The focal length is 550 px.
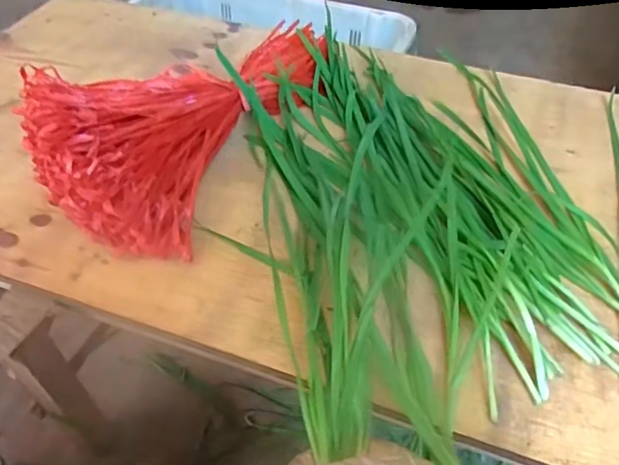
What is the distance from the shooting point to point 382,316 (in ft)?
1.351

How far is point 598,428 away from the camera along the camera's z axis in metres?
0.360

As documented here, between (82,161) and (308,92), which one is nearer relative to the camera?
(82,161)

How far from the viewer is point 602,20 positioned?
6.356 feet

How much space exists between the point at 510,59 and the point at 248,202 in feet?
6.258

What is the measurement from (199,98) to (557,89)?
1.322ft

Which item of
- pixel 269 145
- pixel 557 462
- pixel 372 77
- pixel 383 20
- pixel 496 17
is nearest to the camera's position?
pixel 557 462

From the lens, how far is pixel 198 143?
0.506 meters

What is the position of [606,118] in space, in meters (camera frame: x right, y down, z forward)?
(0.316, -0.121, 0.587)

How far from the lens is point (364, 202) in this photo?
1.583 ft

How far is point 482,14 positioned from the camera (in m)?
2.101

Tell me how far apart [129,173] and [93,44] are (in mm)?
326

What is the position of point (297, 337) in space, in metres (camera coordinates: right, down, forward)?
(-0.008, 0.069, 0.362)

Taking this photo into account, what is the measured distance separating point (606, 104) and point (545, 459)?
0.427 metres

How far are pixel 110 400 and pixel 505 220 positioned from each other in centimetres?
81.5

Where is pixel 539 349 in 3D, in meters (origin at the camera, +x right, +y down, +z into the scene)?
(0.158, 0.081, 0.378)

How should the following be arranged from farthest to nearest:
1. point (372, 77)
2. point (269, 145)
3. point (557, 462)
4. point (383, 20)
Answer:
point (383, 20) → point (372, 77) → point (269, 145) → point (557, 462)

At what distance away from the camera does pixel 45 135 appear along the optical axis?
0.436m

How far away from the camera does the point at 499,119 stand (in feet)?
1.915

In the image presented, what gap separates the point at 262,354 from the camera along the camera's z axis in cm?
39.6

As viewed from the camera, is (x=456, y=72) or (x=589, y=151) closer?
(x=589, y=151)

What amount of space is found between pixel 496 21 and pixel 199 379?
1.758 meters

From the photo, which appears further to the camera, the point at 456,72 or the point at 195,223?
the point at 456,72
